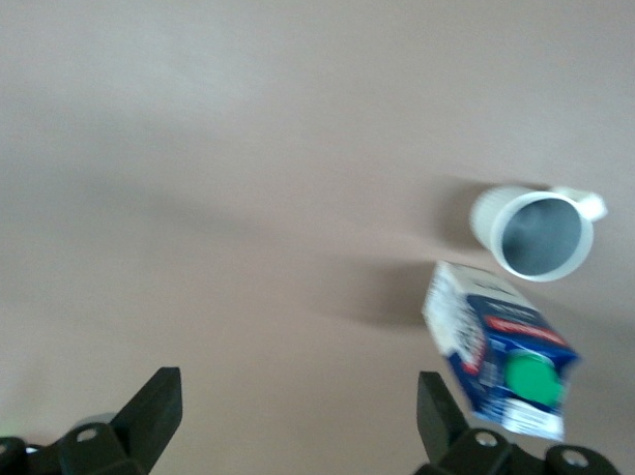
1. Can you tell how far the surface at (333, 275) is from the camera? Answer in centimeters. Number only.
49.4
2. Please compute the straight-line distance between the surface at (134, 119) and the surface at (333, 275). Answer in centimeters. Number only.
30.3
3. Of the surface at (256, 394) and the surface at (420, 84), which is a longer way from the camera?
surface at (256, 394)
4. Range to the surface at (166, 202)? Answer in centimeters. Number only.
50.0
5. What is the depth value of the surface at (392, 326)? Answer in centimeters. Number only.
50.0
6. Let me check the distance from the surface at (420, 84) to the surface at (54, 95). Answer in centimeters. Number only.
43.2
